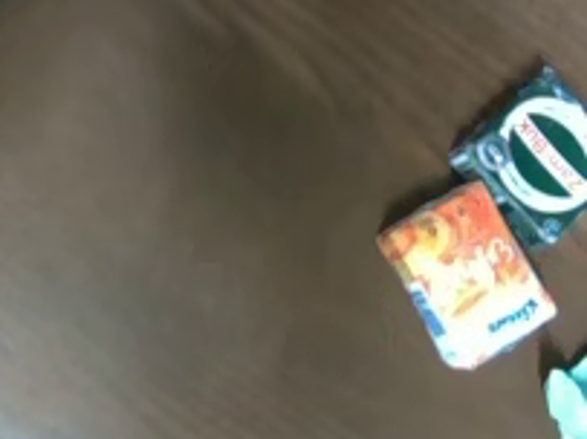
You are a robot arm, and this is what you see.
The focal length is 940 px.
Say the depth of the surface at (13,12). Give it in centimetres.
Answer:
43.4 centimetres
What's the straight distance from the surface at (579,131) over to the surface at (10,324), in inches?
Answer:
11.3 inches
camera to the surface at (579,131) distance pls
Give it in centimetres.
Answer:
47.1 centimetres
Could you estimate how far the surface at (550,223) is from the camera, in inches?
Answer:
18.2 inches
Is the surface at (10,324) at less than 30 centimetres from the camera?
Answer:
No
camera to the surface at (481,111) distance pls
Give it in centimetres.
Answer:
48.7 centimetres
